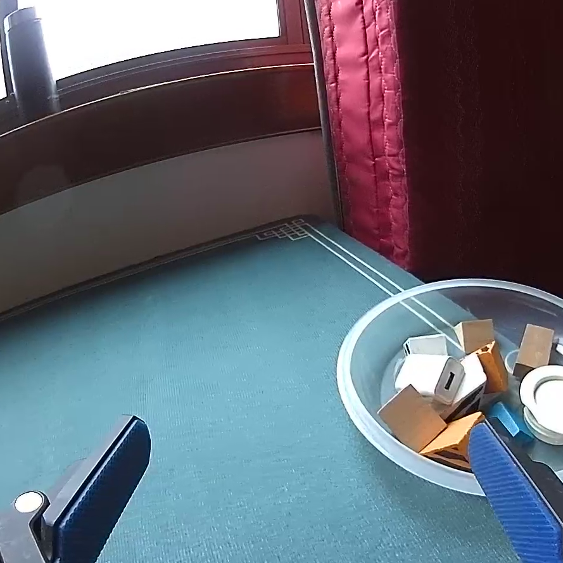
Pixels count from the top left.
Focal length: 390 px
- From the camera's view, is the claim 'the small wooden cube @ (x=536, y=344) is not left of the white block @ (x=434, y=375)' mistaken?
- No
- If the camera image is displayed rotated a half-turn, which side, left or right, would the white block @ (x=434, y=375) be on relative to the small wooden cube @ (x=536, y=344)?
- Right
